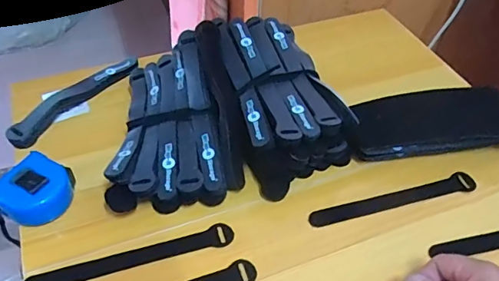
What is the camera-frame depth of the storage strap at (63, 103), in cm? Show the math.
Edges: (15, 147), (136, 58)
True size parallel to the image plane ≈ 19.4 cm
Size in pixels = √((136 − 15)² + (147 − 58)²) = 150 px
Focal length ≈ 450 px
Depth = focal length × true size ÷ size in pixels = 450 × 19.4 ÷ 150 = 58.2 cm
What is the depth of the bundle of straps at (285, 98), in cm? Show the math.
Edges: (197, 25), (286, 193)
True size parallel to the image plane ≈ 22.5 cm
Size in pixels = √((286 − 197)² + (193 − 25)²) = 190 px
Depth = focal length × true size ÷ size in pixels = 450 × 22.5 ÷ 190 = 53.3 cm
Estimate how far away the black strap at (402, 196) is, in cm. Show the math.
Edges: (308, 218), (473, 179)
True size parallel to the image plane ≈ 18.5 cm
Size in pixels = √((473 − 308)² + (218 − 179)²) = 170 px
Depth = focal length × true size ÷ size in pixels = 450 × 18.5 ÷ 170 = 49.0 cm
